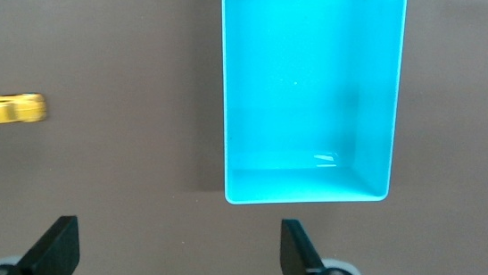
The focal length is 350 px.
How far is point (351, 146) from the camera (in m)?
0.578
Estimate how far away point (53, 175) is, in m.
0.605
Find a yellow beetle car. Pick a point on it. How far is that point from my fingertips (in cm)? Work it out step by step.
Where the fingertips would meet: at (182, 226), depth ≈ 16.4 cm
Yellow beetle car: at (26, 107), depth ≈ 56.5 cm
Ahead = object depth - fingertip depth = 56.5 - 16.4 = 40.1 cm
Right of the fingertips ≈ -28.4 cm
Down from the fingertips ≈ -4.8 cm
Total distance = sqrt(ahead^2 + right^2 + down^2) = sqrt(40.1^2 + (-28.4)^2 + (-4.8)^2) = 49.4 cm
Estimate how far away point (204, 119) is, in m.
0.579
